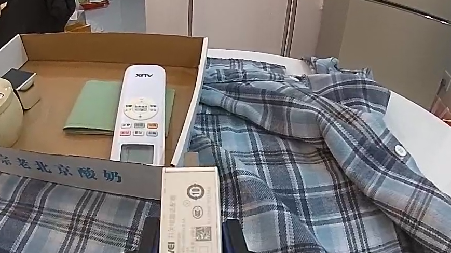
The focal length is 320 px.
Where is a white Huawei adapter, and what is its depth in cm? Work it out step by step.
Position in the image: (191, 229)
Endpoints: (160, 235), (220, 235)
Apparent size = 220 − 160 = 60 px
Real size ≈ 2.0 cm
Depth = focal length × real size / apparent size = 320 × 2.0 / 60 = 10.7 cm
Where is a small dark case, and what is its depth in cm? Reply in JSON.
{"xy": [23, 82], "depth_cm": 28.6}
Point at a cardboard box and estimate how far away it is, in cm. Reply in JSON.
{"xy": [65, 167], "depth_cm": 21.4}
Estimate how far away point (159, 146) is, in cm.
24.1
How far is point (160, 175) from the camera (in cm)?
20.6
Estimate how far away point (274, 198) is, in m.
0.210
